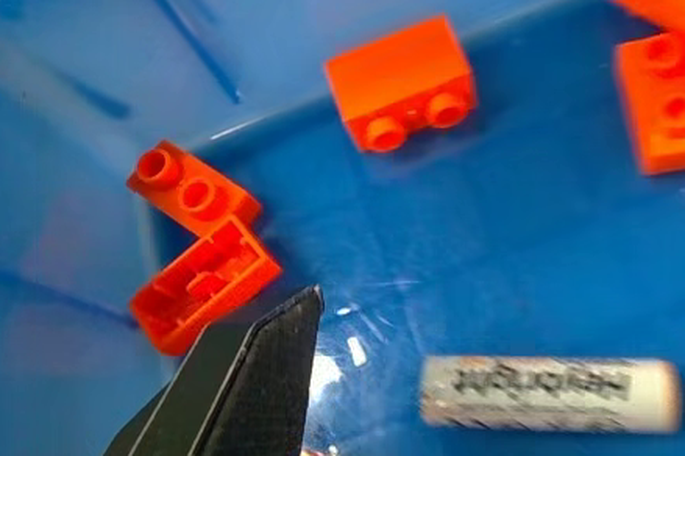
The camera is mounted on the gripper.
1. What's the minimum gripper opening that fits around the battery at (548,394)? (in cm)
1.5 centimeters
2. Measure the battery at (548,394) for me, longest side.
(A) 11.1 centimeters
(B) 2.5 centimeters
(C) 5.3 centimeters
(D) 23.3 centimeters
C
